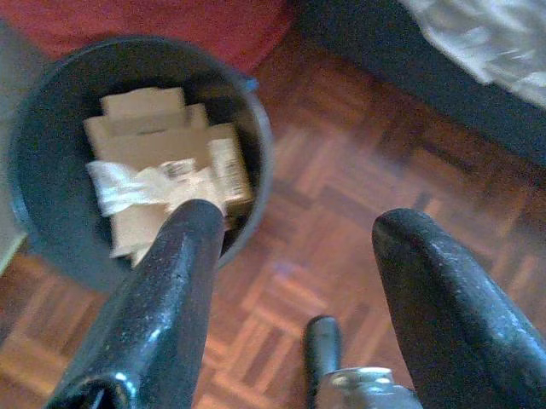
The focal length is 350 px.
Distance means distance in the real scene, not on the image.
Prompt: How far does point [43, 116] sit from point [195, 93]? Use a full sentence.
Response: distance from point [195, 93] to point [43, 116] is roughly 206 mm

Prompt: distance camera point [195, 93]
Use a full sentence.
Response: From the viewpoint of this photo, point [195, 93] is 526 mm away.

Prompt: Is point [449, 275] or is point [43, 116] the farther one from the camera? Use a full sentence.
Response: Between point [449, 275] and point [43, 116], the more distant from the lens is point [43, 116].

